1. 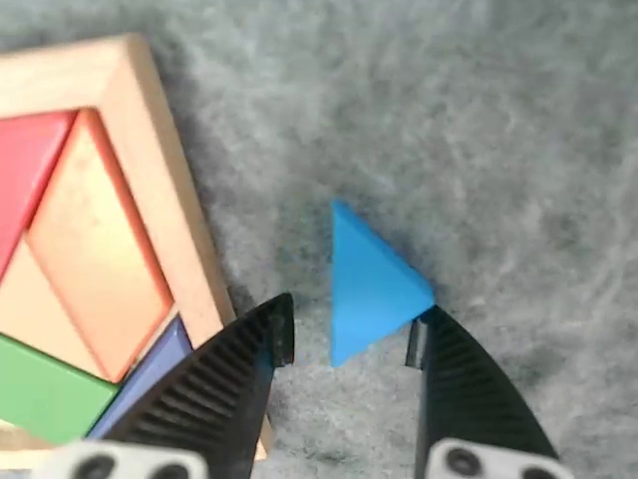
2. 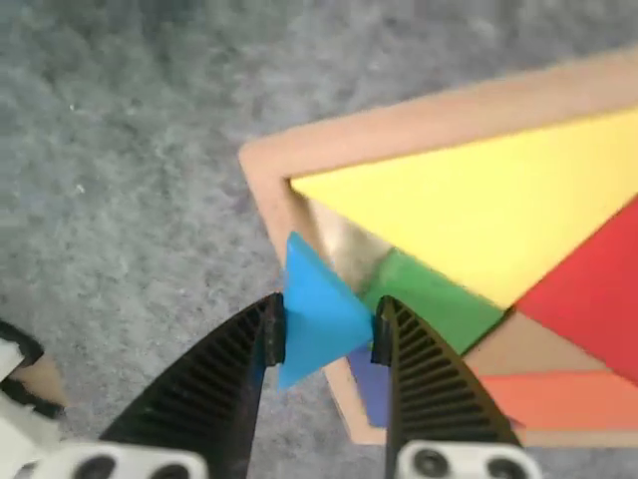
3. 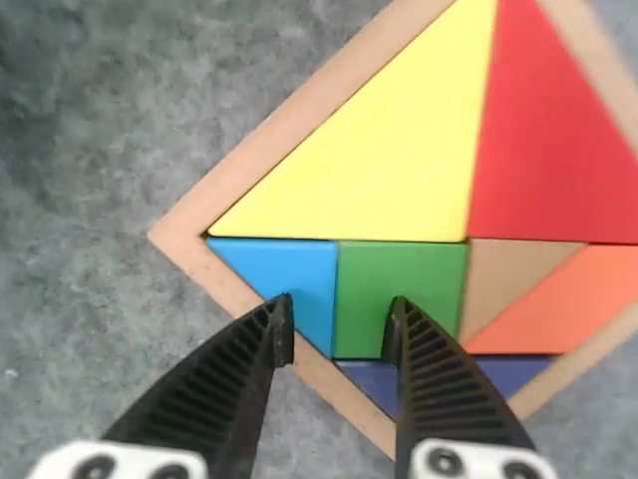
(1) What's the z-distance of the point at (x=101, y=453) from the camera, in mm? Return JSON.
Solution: {"value_mm": 72}
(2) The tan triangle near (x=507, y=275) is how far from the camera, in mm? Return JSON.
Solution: {"value_mm": 134}
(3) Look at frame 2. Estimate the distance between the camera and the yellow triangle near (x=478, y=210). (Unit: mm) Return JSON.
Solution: {"value_mm": 116}
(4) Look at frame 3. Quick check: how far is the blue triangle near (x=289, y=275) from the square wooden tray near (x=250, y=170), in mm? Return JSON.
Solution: {"value_mm": 32}
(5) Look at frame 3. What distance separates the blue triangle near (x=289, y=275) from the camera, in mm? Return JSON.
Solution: {"value_mm": 129}
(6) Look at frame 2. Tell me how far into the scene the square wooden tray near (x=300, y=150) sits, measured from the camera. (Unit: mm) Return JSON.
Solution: {"value_mm": 119}
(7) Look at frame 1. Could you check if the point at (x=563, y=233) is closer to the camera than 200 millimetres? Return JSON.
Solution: {"value": true}
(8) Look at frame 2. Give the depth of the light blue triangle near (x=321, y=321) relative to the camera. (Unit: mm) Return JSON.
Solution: {"value_mm": 128}
